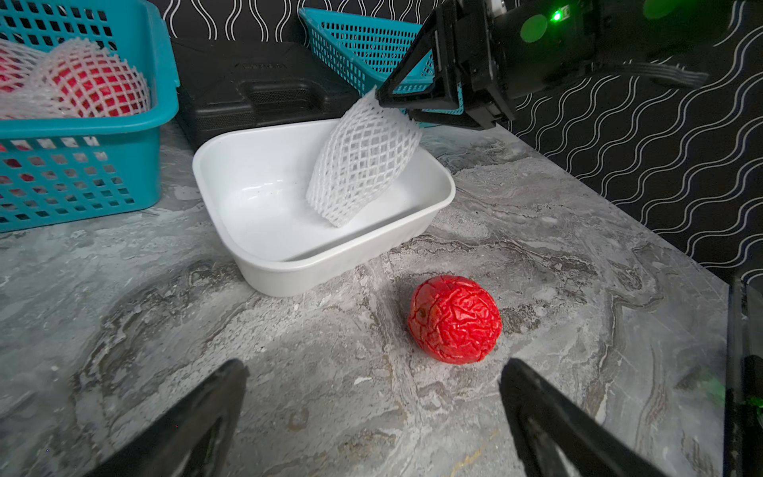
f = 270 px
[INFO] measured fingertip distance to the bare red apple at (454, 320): 4.5 inches
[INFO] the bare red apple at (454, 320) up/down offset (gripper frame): down: 2.3 inches
